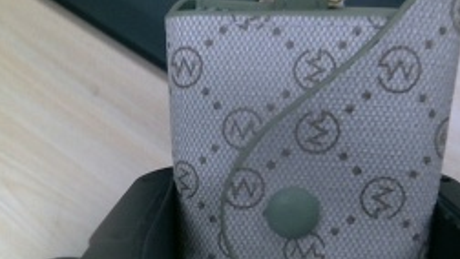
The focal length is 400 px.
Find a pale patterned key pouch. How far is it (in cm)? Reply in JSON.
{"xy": [313, 84], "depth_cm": 7.0}
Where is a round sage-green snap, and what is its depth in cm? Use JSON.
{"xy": [291, 212], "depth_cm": 7.4}
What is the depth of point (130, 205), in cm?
7.8
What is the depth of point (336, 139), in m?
0.071
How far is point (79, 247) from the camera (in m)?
0.234
